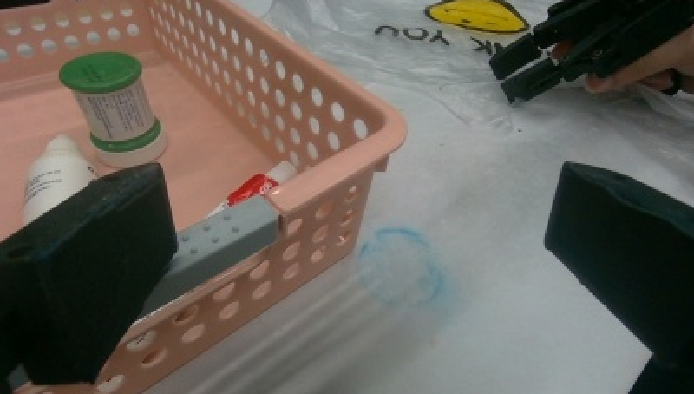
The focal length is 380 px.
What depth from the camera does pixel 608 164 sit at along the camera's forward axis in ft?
0.897

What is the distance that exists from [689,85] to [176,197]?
0.383 meters

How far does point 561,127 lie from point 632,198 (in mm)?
268

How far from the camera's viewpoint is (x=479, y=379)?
6.39 inches

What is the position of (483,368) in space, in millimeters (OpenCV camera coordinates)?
(60, 76, 165)

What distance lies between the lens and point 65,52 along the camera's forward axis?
0.929 feet

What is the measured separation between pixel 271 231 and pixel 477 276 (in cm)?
13.1

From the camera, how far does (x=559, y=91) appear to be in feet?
1.114

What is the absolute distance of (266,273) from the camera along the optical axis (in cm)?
14.9

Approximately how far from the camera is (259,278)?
0.148 meters

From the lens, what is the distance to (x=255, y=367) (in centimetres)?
15.7

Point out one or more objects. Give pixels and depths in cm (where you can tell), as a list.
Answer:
- green-capped bottle (111,103): 19.6 cm
- small white bottle (56,174): 17.4 cm
- red-and-white tube (257,188)
- basket (321,87): 17.0 cm

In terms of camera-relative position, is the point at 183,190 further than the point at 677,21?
No

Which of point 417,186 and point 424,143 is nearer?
point 417,186

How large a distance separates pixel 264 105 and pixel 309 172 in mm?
114

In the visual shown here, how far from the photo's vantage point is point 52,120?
0.820 ft

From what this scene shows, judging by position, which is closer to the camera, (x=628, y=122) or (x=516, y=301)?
(x=516, y=301)

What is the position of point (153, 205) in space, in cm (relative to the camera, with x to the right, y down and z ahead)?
(-3.7, 0.2, 7.2)
